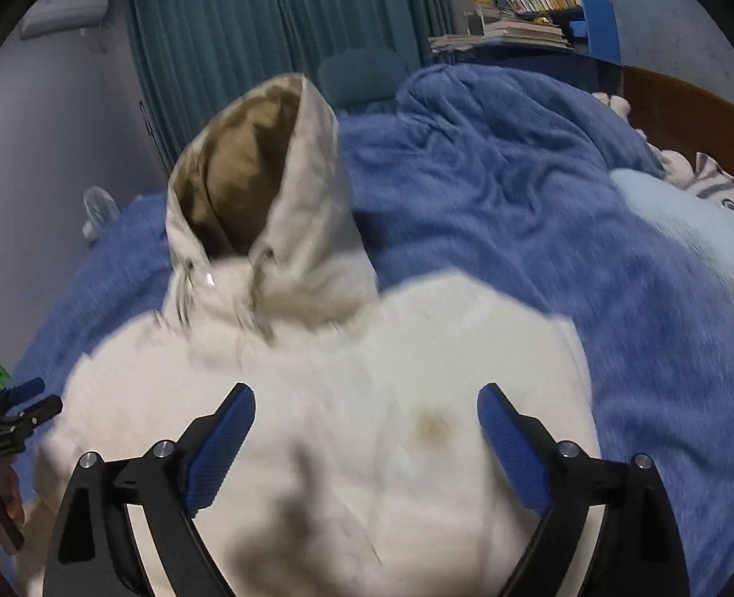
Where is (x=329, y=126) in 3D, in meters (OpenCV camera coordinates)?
(-0.036, -0.165, 0.253)

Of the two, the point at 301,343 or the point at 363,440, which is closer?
the point at 363,440

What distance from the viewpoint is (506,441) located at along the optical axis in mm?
87

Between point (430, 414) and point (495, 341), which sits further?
point (495, 341)

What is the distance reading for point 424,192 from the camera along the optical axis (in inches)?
16.78

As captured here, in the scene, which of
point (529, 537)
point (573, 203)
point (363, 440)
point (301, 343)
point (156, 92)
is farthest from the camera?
point (156, 92)

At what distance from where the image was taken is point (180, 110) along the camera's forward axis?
1.531m

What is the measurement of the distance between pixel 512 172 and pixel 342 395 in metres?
0.410

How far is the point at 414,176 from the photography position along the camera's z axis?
1.501 ft

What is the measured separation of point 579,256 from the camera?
260 millimetres

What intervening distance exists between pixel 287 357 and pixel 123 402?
19.0 centimetres

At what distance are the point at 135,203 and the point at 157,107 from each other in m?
1.542

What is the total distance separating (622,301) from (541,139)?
13.31 inches

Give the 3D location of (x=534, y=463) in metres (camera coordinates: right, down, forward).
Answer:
(0.048, 0.047, 0.067)

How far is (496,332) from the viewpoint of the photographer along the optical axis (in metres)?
0.196

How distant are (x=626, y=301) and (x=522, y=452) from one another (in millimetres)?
229

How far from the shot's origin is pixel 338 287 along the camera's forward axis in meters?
0.244

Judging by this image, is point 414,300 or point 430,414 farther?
point 414,300

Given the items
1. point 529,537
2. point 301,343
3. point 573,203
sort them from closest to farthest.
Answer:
point 529,537, point 301,343, point 573,203

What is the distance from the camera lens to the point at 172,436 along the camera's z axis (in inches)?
7.37

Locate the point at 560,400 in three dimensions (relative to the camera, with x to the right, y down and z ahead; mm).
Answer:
(112, 58, 140)

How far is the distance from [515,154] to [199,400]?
0.527m

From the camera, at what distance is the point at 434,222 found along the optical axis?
0.336m
